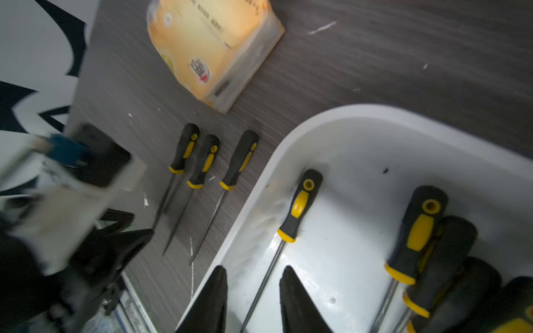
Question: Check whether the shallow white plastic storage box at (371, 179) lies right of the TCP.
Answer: yep

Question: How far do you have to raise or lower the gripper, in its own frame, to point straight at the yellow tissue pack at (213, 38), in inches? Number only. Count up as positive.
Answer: 4.3

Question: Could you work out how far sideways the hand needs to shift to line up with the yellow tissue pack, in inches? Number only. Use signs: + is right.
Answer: -1.5

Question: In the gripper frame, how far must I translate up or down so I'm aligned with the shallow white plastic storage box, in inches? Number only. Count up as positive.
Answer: 0.7

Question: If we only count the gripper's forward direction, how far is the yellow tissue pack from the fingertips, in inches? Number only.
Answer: 5.1

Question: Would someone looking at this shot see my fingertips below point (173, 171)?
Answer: yep

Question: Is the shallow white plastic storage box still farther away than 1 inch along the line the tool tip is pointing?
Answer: yep

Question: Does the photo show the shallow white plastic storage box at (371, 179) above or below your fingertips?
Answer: above

